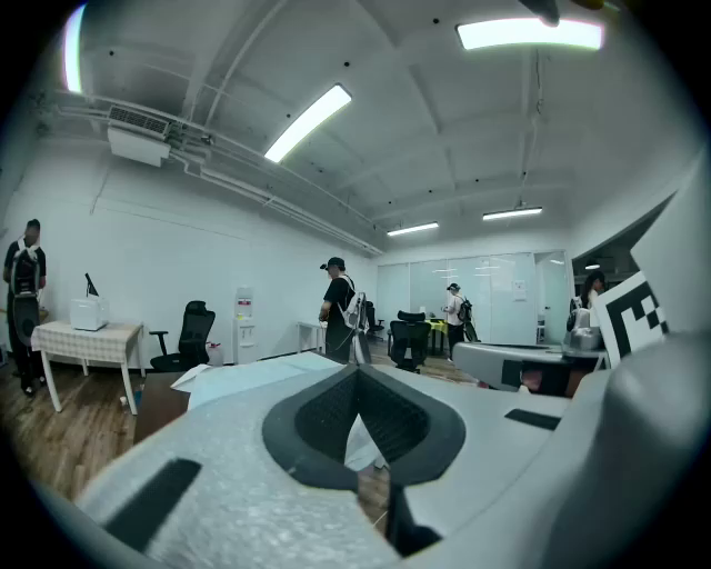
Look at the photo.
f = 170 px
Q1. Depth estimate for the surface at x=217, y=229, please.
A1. 2.09 m

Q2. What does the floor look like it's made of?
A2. Wood or wood-look planks

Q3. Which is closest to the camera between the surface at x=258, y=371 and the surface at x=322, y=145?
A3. The surface at x=258, y=371

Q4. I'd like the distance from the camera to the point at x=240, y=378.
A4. 0.73 m

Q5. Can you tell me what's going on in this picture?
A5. A fisheye view past a gripper shows a white-walled room where several people stand around, some wearing backpack-like gear, among tables and black office chairs.

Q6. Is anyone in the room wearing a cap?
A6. Yes, the person standing near the middle has a dark cap on.

